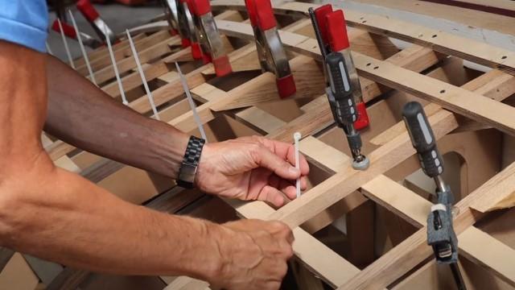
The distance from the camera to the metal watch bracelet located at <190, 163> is 1.44 m.
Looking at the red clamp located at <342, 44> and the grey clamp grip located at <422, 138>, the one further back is the red clamp.
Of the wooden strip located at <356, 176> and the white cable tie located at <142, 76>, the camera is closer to the wooden strip.
